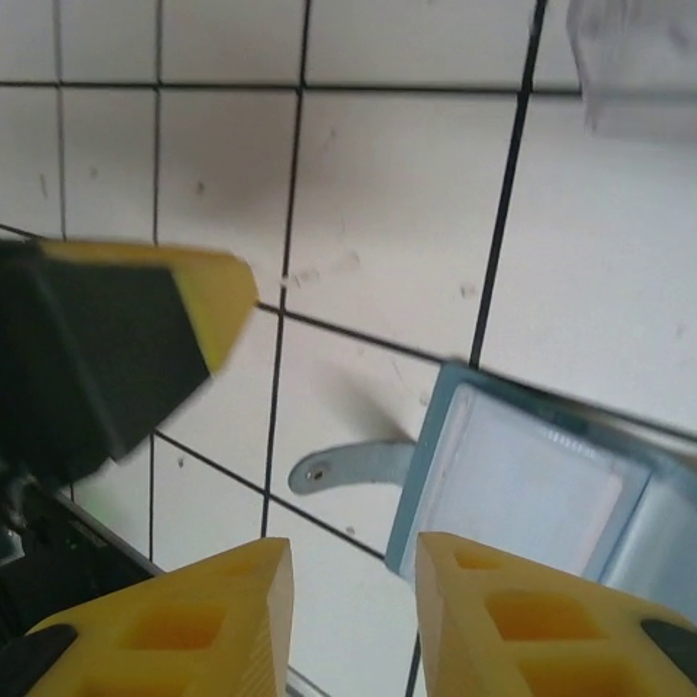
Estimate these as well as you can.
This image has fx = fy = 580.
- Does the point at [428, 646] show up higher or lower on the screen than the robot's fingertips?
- Lower
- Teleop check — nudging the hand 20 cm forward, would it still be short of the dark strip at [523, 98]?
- No
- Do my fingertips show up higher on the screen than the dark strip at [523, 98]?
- No
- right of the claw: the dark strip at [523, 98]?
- Yes
